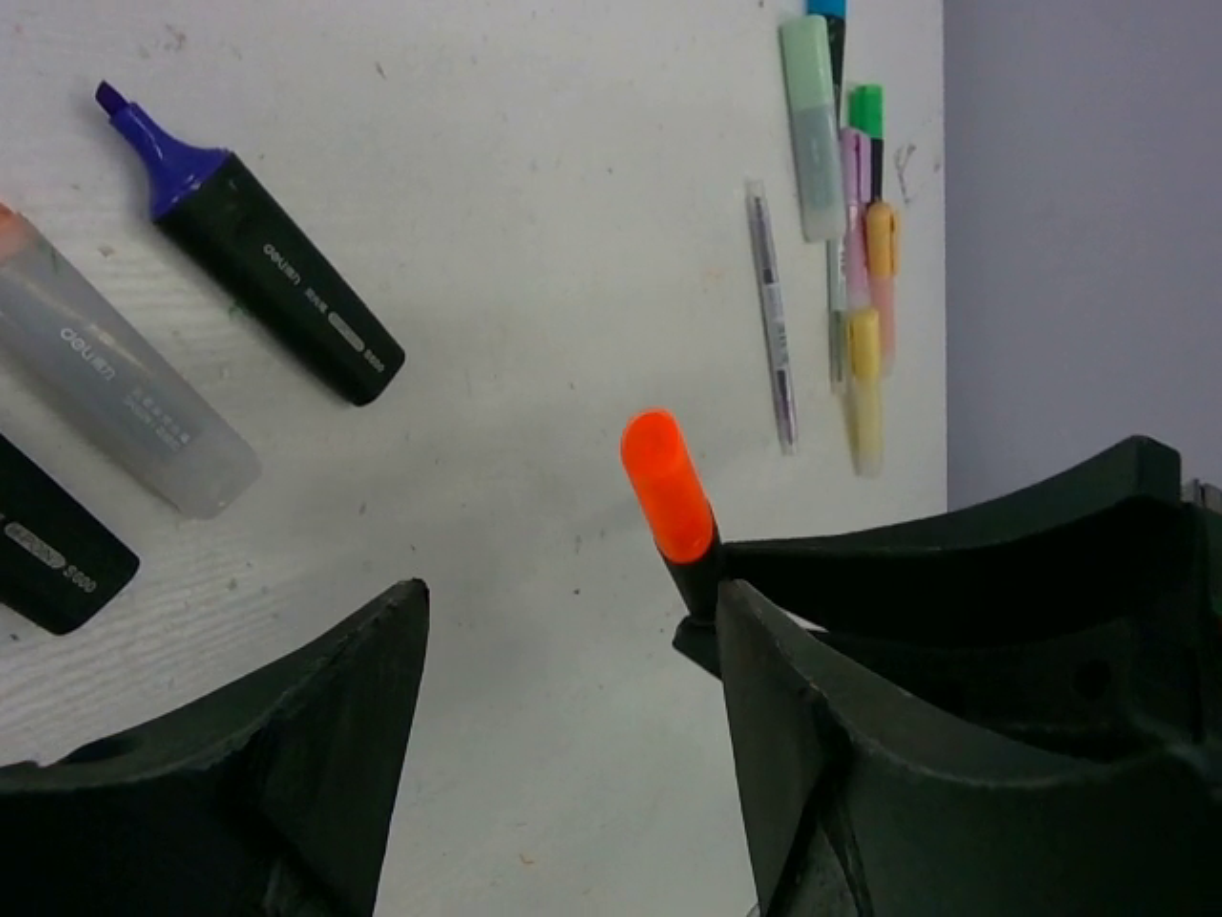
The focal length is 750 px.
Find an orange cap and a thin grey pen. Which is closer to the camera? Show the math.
Orange cap: pixel (655, 457), depth ~ 18.2 cm
Thin grey pen: pixel (757, 205), depth ~ 39.2 cm
Depths: 18.2 < 39.2
Answer: orange cap
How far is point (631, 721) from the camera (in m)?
0.348
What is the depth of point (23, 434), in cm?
17.0
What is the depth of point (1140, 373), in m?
0.591
